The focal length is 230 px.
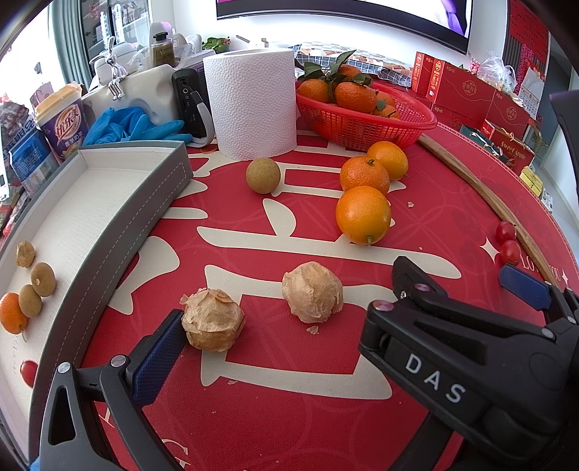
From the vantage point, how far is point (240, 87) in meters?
0.146

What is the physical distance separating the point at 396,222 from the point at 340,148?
0.348ft

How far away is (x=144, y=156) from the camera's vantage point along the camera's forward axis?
174 millimetres

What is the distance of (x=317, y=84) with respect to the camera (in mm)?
196

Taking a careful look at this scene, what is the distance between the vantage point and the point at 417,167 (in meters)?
0.207

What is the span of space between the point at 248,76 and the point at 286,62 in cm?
3.4

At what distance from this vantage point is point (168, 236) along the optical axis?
0.476 ft

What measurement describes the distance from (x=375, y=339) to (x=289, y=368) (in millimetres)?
50

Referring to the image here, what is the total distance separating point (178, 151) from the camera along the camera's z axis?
0.149 meters

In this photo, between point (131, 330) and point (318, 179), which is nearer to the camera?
point (131, 330)

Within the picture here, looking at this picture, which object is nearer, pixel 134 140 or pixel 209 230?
pixel 209 230

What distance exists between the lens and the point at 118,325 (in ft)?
0.336

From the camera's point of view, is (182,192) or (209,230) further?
(182,192)

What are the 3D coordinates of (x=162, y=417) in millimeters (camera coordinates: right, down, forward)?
(-64, 91, 74)

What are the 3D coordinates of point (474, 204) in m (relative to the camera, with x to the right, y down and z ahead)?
(0.193, -0.035, 0.178)

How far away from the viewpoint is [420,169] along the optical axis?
205mm

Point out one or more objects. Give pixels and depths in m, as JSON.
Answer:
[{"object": "brown longan", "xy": [263, 176], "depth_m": 0.155}, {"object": "grey tray", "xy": [143, 202], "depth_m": 0.127}, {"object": "paper towel roll", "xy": [254, 105], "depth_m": 0.160}]

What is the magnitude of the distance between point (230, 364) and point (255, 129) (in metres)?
0.174
